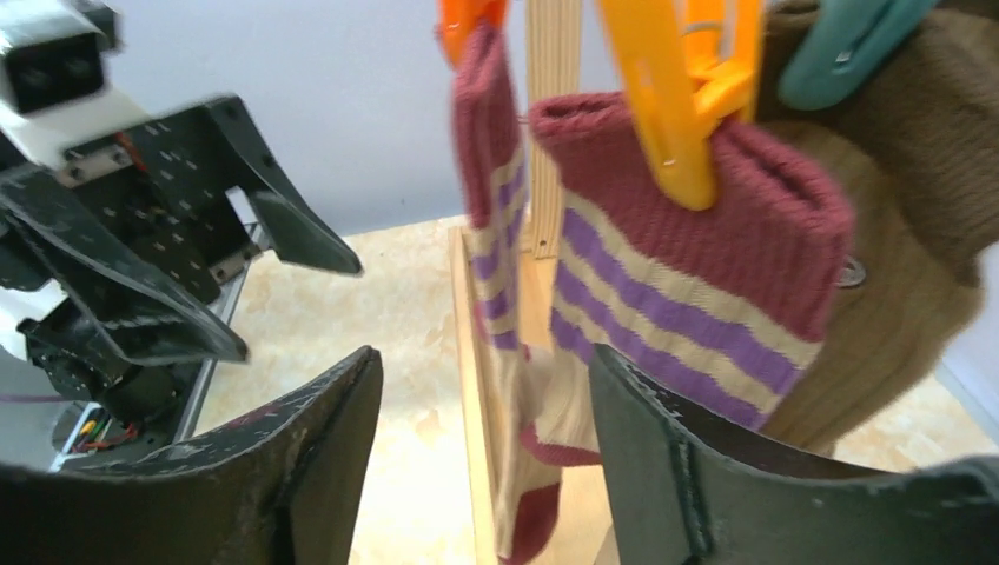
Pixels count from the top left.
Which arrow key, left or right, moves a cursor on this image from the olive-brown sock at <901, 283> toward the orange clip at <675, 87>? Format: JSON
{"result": "left"}
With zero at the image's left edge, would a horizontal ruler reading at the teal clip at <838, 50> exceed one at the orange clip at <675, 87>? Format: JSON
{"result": "yes"}
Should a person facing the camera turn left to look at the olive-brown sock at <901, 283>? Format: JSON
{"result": "yes"}
